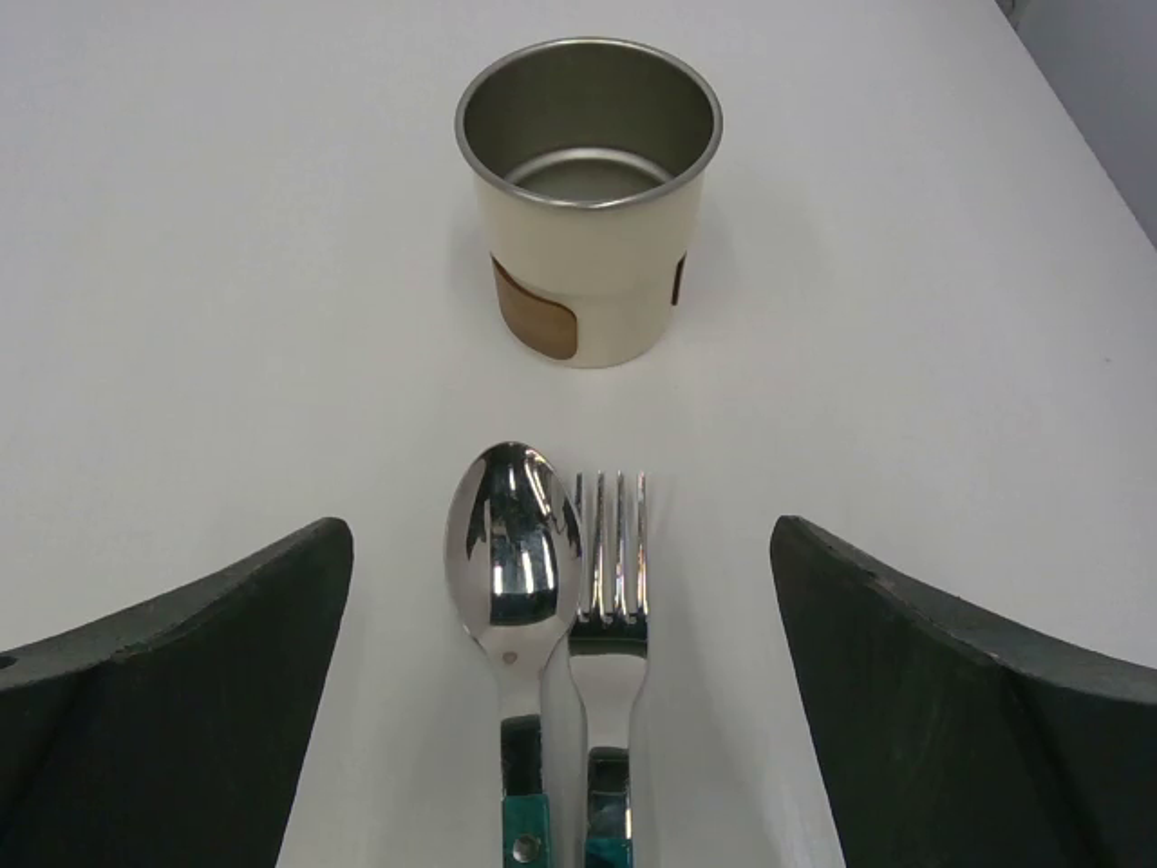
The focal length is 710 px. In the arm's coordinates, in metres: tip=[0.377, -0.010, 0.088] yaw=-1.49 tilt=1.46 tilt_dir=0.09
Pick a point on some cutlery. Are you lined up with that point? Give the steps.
Cutlery: pixel (608, 633)
Where the gripper would land if it went straight down: (569, 645)
Offset right in the image ≈ 0.012 m
Offset up in the image ≈ 0.003 m
Image right, in the arm's axes = (cos(yaw), sin(yaw)) = (cos(-1.49), sin(-1.49)) = (0.081, -0.997)
Image up, in the arm's axes = (-sin(yaw), cos(yaw)) = (0.997, 0.081)
Move = offset right × image right + offset up × image up = 0.012 × (0.081, -0.997) + 0.003 × (0.997, 0.081) = (0.004, -0.012) m
Goal = tip + move = (0.377, -0.010) + (0.004, -0.012) = (0.381, -0.022) m
Distance to move = √(0.004² + (-0.012)²) = 0.013 m
Lined up (within 0.02 m)? 0.013 < 0.02, so yes
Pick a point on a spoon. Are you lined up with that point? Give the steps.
Spoon: pixel (512, 525)
Where the gripper would land if it went straight down: (569, 645)
Offset right in the image ≈ -0.017 m
Offset up in the image ≈ 0.030 m
Image right, in the arm's axes = (cos(yaw), sin(yaw)) = (cos(-1.49), sin(-1.49)) = (0.081, -0.997)
Image up, in the arm's axes = (-sin(yaw), cos(yaw)) = (0.997, 0.081)
Move = offset right × image right + offset up × image up = -0.017 × (0.081, -0.997) + 0.030 × (0.997, 0.081) = (0.029, 0.019) m
Goal = tip + move = (0.377, -0.010) + (0.029, 0.019) = (0.406, 0.009) m
Distance to move = √(0.029² + 0.019²) = 0.035 m
Lined up (within 0.02 m)? 0.035 ≥ 0.02, so no
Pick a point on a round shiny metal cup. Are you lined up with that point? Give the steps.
Round shiny metal cup: pixel (588, 136)
Where the gripper would land if it went straight down: (569, 645)
Offset right in the image ≈ 0.008 m
Offset up in the image ≈ 0.163 m
Image right, in the arm's axes = (cos(yaw), sin(yaw)) = (cos(-1.49), sin(-1.49)) = (0.081, -0.997)
Image up, in the arm's axes = (-sin(yaw), cos(yaw)) = (0.997, 0.081)
Move = offset right × image right + offset up × image up = 0.008 × (0.081, -0.997) + 0.163 × (0.997, 0.081) = (0.163, 0.005) m
Goal = tip + move = (0.377, -0.010) + (0.163, 0.005) = (0.540, -0.005) m
Distance to move = √(0.163² + 0.005²) = 0.163 m
Lined up (within 0.02 m)? 0.163 ≥ 0.02, so no
